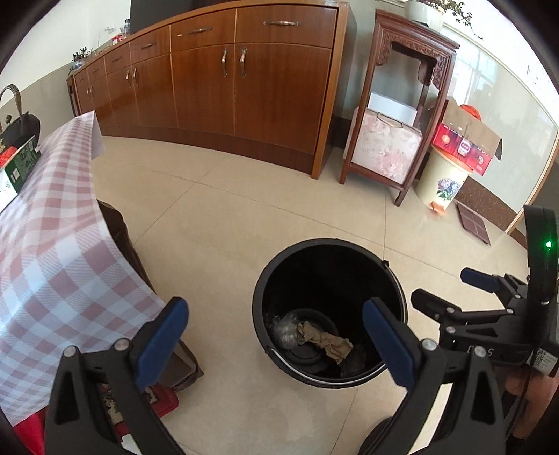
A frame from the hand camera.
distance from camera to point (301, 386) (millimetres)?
395
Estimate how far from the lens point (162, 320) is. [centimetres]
8.3
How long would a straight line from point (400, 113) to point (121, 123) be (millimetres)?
1760
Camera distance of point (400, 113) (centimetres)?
69.6
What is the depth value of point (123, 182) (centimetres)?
83.4
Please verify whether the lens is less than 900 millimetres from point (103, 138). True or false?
false
